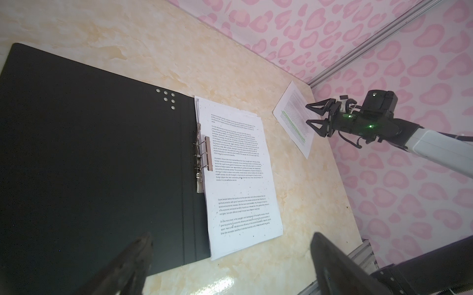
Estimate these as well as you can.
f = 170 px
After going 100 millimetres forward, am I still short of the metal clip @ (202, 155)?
yes
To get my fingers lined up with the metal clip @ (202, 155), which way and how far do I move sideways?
5.3 centimetres to the left
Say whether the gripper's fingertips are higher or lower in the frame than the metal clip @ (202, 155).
lower
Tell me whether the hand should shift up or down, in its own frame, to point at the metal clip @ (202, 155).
down
